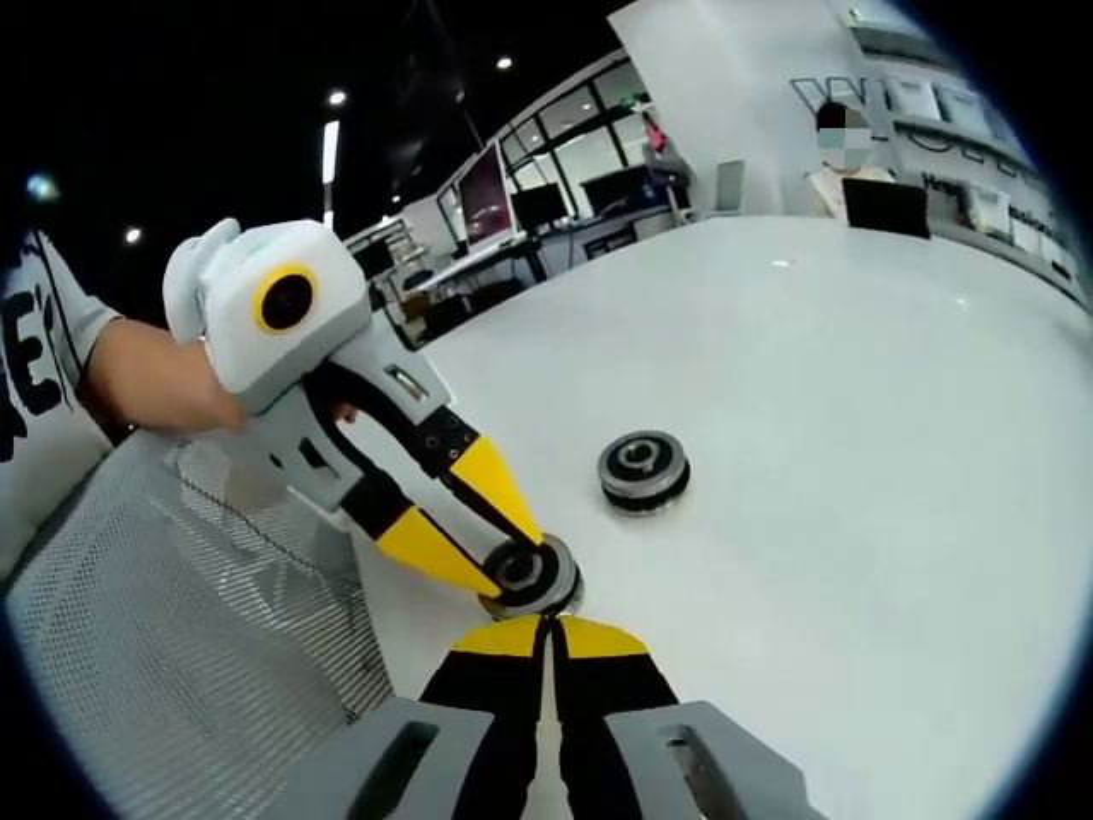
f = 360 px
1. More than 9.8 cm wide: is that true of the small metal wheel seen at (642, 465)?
no
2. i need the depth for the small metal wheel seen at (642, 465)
15.7 cm
